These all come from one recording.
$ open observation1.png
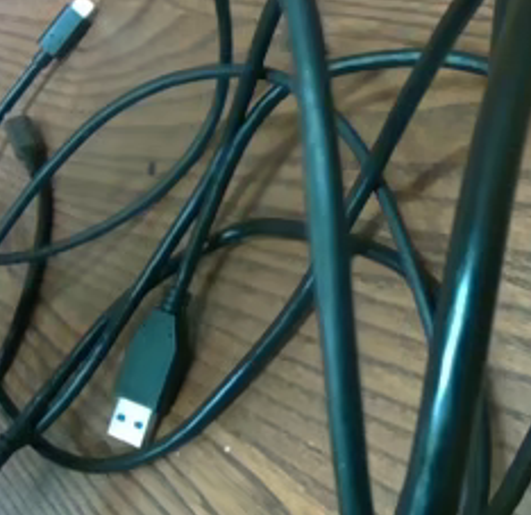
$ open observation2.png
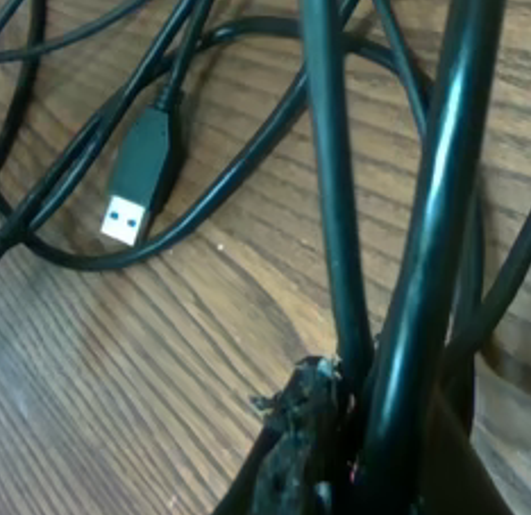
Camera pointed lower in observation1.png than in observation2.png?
No.
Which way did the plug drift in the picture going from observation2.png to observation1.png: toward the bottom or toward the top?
Toward the bottom.
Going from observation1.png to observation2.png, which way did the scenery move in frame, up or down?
Up.
